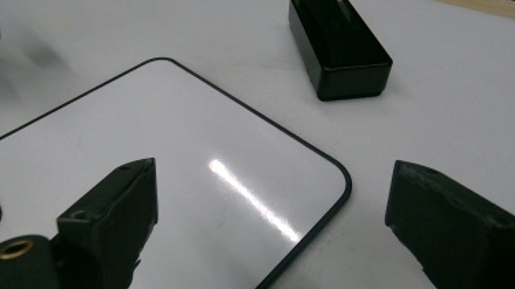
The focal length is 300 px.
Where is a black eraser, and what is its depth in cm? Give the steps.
Location: (345, 58)
Edge pixels: (303, 57), (369, 31)
Size in pixels = √((369 − 303)² + (57 − 31)²) = 71 px
Actual size ≈ 5.1 cm
Depth = focal length × actual size ÷ size in pixels = 300 × 5.1 ÷ 71 = 21.5 cm
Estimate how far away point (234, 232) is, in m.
0.152
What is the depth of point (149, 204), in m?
0.087
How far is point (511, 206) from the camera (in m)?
0.155
